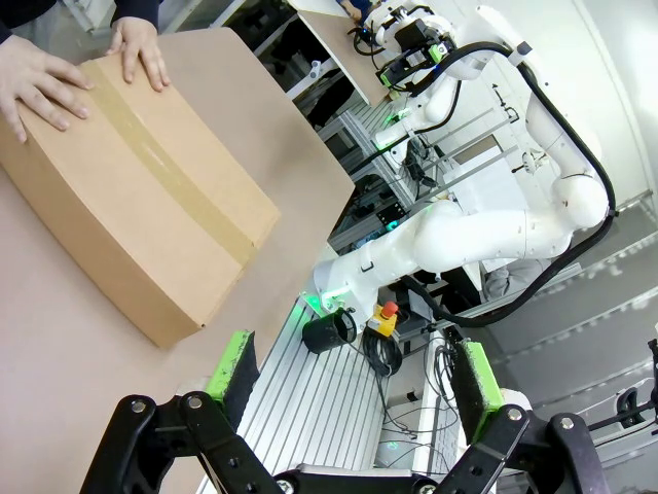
### Looking at this photo, what's the depth of the point at (125,240)?
38 cm.

### Is the distance from the camera to the point at (163,375) greater than the distance to the point at (232,400)?
Yes.

### What's the camera's distance to the point at (25,272)?
35 cm.

### The point at (114,267) — depth?
40 cm.

### Which is at less depth: the point at (68,241) or the point at (46,470)?
The point at (46,470).

### Straight-line distance, the point at (114,267) to the point at (25,272)?
12 cm.

